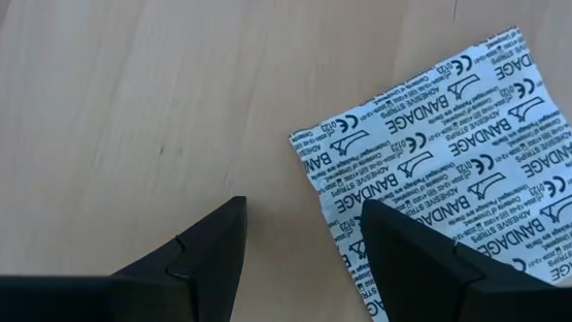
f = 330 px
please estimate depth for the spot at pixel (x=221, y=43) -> 11.1 cm
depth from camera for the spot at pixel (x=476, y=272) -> 6.3 cm
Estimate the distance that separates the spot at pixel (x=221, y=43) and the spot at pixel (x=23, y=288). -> 9.3 cm
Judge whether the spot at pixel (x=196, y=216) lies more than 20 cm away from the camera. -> no
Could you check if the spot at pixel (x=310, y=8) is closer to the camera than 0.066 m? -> no
